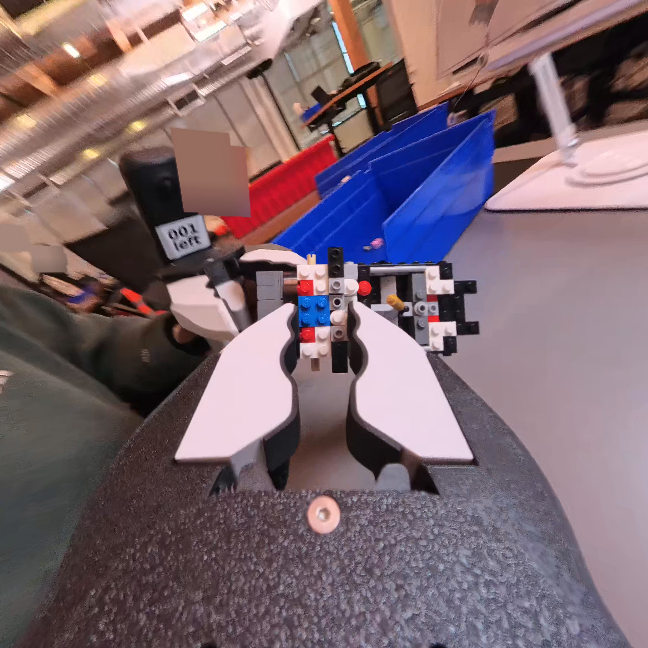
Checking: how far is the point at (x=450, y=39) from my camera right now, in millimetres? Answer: 328 millimetres
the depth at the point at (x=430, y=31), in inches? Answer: 158.0 inches
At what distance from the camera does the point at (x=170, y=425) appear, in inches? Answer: 2.8 inches
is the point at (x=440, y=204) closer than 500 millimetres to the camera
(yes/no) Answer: Yes
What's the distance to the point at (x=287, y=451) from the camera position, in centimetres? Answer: 7.4 centimetres
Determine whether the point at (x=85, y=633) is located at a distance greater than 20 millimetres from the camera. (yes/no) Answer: Yes
